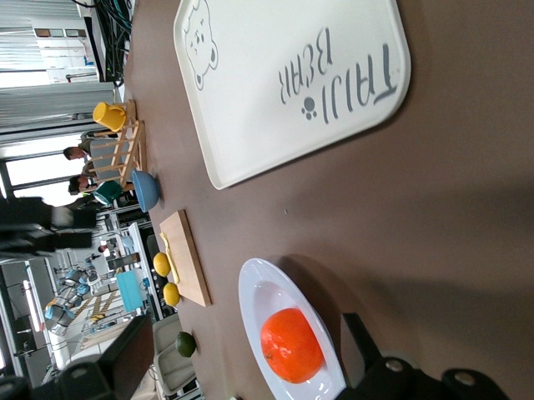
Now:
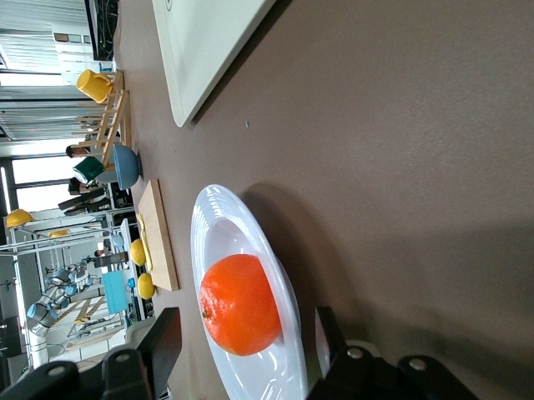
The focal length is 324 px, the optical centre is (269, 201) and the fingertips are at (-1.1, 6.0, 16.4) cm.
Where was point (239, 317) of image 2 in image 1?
[294, 358]
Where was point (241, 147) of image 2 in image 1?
[279, 224]
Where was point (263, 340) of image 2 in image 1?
[311, 372]
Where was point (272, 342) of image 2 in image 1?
[317, 372]
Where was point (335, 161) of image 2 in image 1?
[357, 250]
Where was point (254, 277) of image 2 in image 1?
[303, 330]
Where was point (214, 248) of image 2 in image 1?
[260, 299]
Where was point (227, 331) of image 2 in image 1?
[285, 367]
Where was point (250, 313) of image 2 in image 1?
[302, 356]
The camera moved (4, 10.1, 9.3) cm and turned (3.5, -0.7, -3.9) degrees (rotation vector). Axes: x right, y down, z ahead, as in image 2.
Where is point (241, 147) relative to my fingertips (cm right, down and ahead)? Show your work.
In image 1: (279, 224)
Lens distortion: small
Corrected for the turn = (279, 224) rotated by (-3.5, 0.7, 3.9) degrees = (281, 245)
Disparity in y = 245 - 147 = 98 px
Pixels from centre = 245 - 201 = 44 px
Depth = (focal length * move down - pixels from centre * move ahead) / disparity = (324 * 10.1 - 44 * 9.3) / 98 = (3272.4 - 409.2) / 98 = 2863.2 / 98 = 29.2 cm
Right of the camera = (x - centre x) * depth / focal length = (241 - 269) * 29.2 / 324 = -2.5 cm
Down from the camera = (y - centre y) * depth / focal length = (147 - 201) * 29.2 / 324 = -4.9 cm
Offset = (right, down, depth) - fingertips = (-2.5, -4.9, 29.2) - (-1.1, 6.0, 16.4) = (-1.4, -10.9, 12.8) cm
Would closing now pinch that exact spot? no
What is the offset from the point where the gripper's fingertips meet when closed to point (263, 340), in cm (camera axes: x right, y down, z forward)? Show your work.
In image 1: (311, 372)
Lens distortion: small
Corrected for the turn = (311, 372) rotated by (-3.5, 0.7, 3.9) degrees = (304, 401)
Disparity in y = 401 - 340 = 61 px
Pixels from centre = 401 - 201 = 200 px
Depth = (focal length * move down - pixels from centre * move ahead) / disparity = (324 * 10.1 - 200 * 9.3) / 61 = (3272.4 - 1860) / 61 = 1412.4 / 61 = 23.2 cm
Right of the camera = (x - centre x) * depth / focal length = (263 - 269) * 23.2 / 324 = -0.4 cm
Down from the camera = (y - centre y) * depth / focal length = (340 - 201) * 23.2 / 324 = 10.0 cm
Offset = (right, down, depth) - fingertips = (-0.4, 10.0, 23.2) - (-1.1, 6.0, 16.4) = (0.7, 4.0, 6.8) cm
Would closing now pinch that exact spot? no
